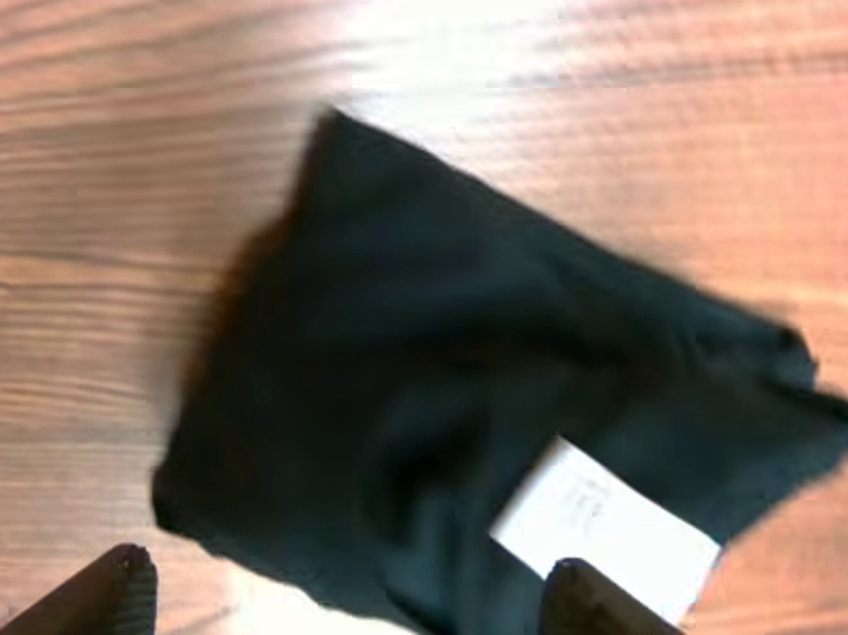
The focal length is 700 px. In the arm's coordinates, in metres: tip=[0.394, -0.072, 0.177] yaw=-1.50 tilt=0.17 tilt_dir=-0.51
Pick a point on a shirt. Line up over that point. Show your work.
Shirt: at (460, 423)
Spot straight below the gripper: (308, 282)
Error right in the image ≈ 0.055 m
Error up in the image ≈ -0.047 m
Image right, in the arm's axes = (cos(yaw), sin(yaw)) = (cos(-1.50), sin(-1.50)) = (0.071, -0.997)
Image up, in the arm's axes = (-sin(yaw), cos(yaw)) = (0.997, 0.071)
Move = error right * image right + error up * image up = 0.055 * (0.071, -0.997) + (-0.047) * (0.997, 0.071) = (-0.043, -0.058) m
Target = tip + move = (0.394, -0.072) + (-0.043, -0.058) = (0.351, -0.130) m
Length of the move = sqrt((-0.043)^2 + (-0.058)^2) = 0.072 m
Lined up to begin with (within 0.02 m)? 0.072 >= 0.02, so no
